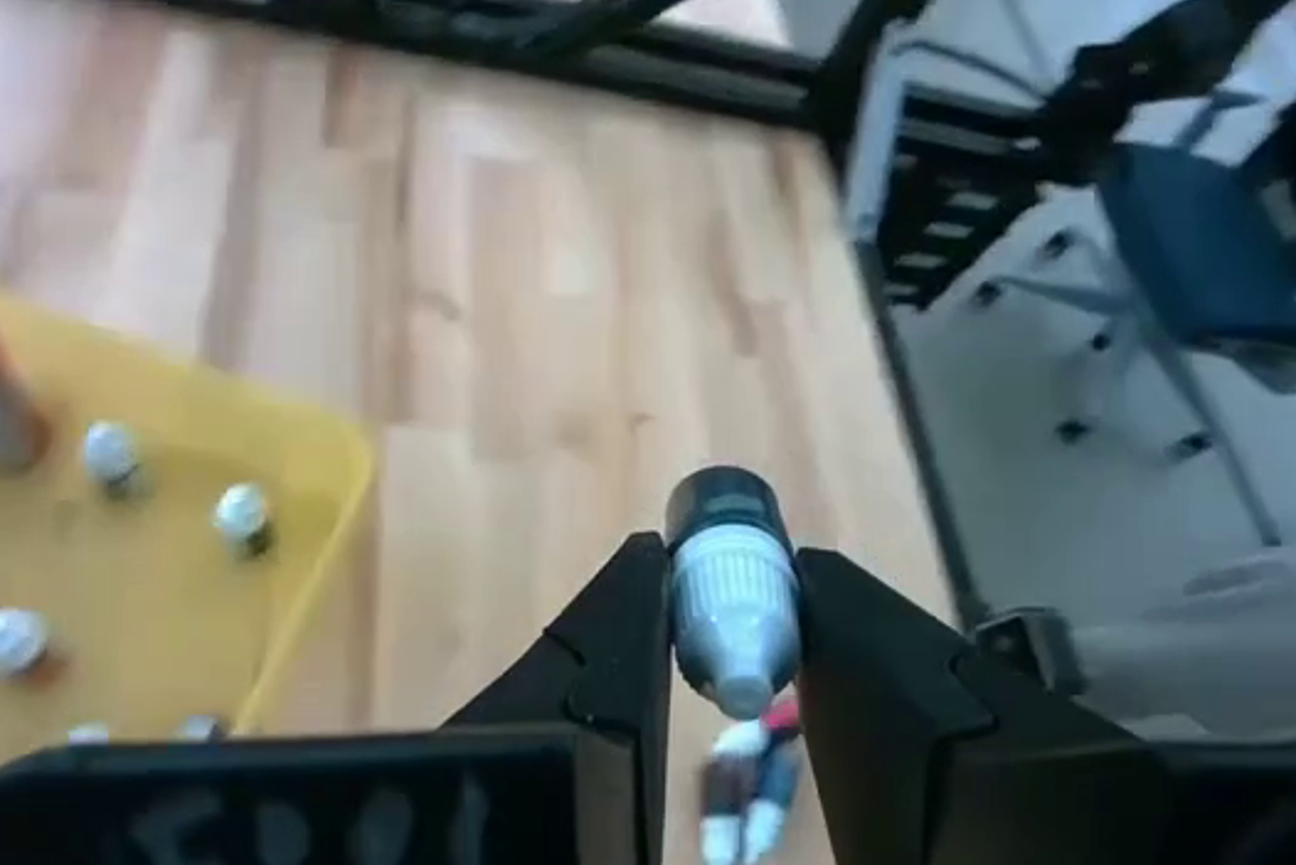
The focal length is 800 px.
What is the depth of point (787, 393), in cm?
49.9
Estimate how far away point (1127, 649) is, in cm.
100.8
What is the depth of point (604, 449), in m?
0.437
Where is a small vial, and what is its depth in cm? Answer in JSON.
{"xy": [242, 516], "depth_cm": 32.3}
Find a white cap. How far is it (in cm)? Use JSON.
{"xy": [11, 634], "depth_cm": 27.6}
